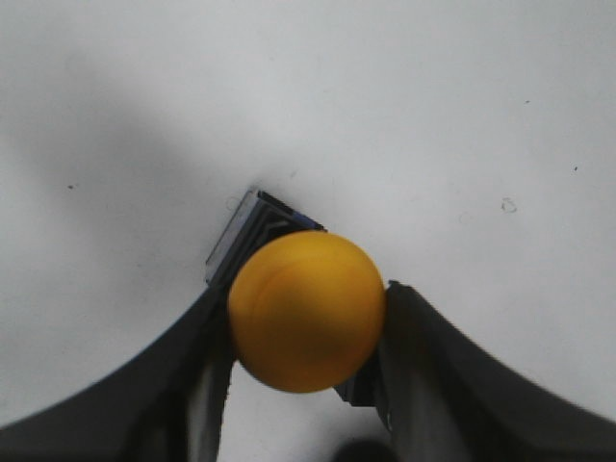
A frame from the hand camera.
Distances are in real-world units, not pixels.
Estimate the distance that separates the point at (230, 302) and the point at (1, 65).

I get 10.7 centimetres.

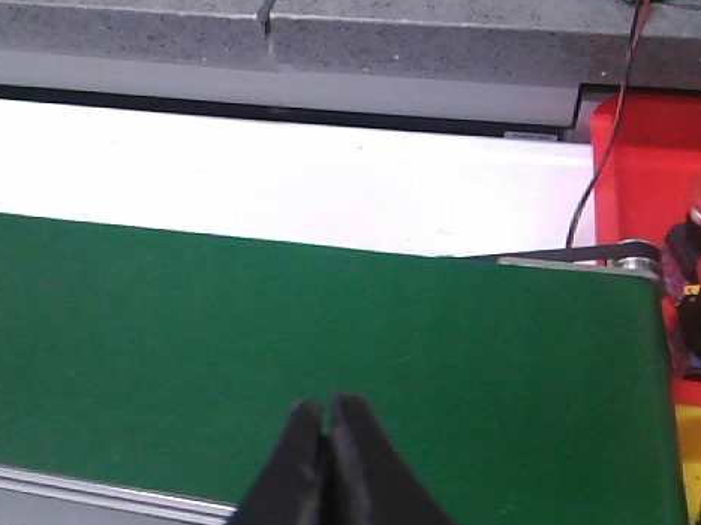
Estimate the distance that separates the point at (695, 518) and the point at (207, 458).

I get 22.4 centimetres.

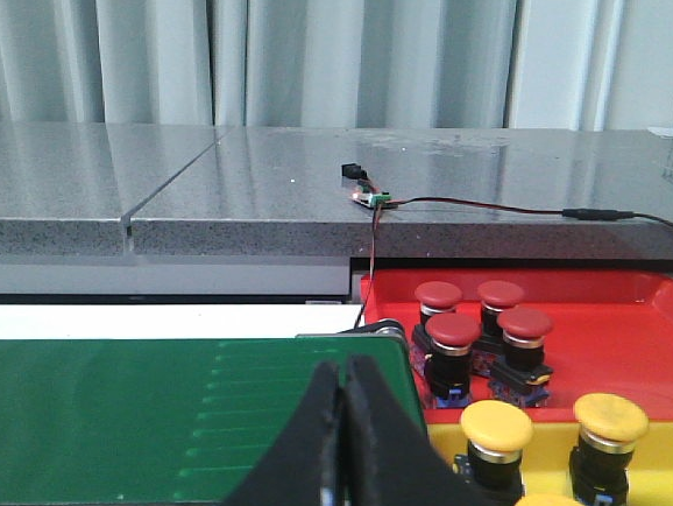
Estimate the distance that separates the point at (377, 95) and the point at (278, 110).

I get 21.0 centimetres.

